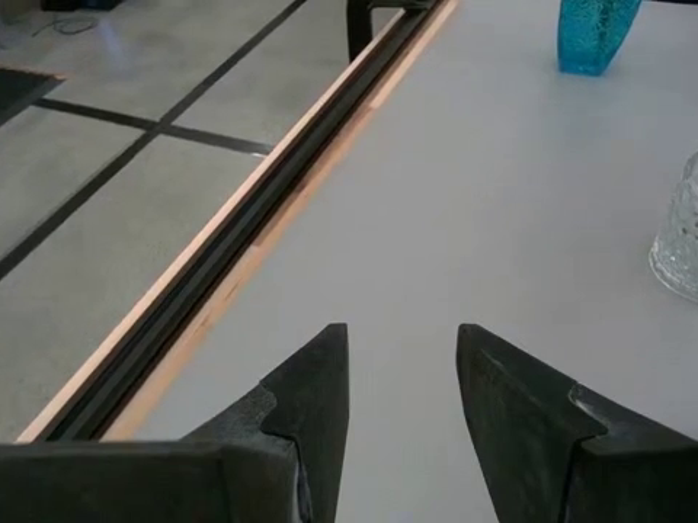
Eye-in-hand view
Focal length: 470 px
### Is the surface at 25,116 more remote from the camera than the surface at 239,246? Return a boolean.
true

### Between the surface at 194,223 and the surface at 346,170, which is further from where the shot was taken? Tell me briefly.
The surface at 194,223, by depth.

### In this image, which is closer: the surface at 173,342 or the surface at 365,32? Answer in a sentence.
The surface at 173,342 is nearer the lens.

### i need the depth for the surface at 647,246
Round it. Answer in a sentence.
Its depth is about 0.33 m.

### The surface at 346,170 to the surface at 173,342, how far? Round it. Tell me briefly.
Close to 0.20 m.

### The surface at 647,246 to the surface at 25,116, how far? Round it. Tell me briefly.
Around 2.69 m.

